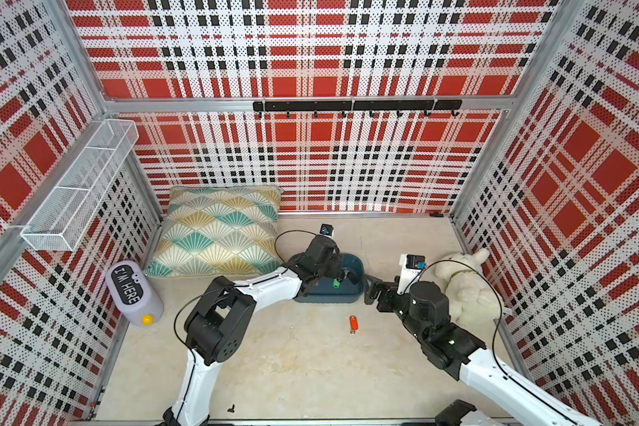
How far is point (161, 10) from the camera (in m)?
0.75
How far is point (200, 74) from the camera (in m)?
0.86
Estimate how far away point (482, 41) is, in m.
0.81
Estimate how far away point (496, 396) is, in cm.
50.6
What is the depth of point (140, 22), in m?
0.77
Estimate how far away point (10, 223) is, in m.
0.63
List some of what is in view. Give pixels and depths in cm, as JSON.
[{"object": "white wire mesh shelf", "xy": [59, 219], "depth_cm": 70.3}, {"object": "lavender I'm here jug", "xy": [138, 301], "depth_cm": 87.6}, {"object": "black hook rail", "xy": [427, 105], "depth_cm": 90.1}]
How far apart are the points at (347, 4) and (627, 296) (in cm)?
87.5
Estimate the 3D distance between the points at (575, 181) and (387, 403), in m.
0.71
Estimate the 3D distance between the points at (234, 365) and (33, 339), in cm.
45.9
